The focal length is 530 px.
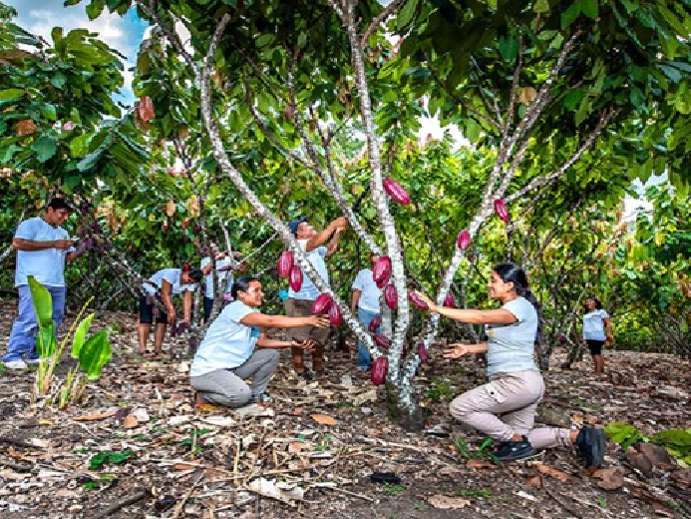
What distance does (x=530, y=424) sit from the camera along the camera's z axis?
126 inches

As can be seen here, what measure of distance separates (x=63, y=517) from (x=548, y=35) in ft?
10.4

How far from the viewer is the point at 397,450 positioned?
295 centimetres

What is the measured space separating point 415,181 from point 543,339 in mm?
2420

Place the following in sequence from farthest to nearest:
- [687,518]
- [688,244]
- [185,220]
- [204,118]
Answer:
[185,220], [688,244], [204,118], [687,518]

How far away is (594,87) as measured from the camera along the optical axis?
2.93 m

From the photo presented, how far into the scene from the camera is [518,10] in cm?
231

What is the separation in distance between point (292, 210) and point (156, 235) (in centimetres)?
188

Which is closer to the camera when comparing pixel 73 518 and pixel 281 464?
pixel 73 518

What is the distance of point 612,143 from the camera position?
4.03 m

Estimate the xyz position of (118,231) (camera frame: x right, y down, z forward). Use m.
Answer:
(-3.35, -0.42, 7.82)

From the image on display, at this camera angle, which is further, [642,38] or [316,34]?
[316,34]

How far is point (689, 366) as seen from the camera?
7.58 m

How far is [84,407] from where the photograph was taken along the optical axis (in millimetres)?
3443

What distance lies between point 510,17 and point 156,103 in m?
2.58

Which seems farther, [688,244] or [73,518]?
[688,244]

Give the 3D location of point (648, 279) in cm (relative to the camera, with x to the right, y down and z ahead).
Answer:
(423, 28, 736)

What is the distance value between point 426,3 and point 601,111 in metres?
1.39

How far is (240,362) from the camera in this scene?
12.0ft

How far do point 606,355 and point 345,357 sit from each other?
4998mm

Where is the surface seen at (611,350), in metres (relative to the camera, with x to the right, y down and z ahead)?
(4.98, 1.71, 9.89)

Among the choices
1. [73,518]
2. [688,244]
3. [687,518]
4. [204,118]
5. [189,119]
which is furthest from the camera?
[688,244]

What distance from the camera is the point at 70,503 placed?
2.27 m
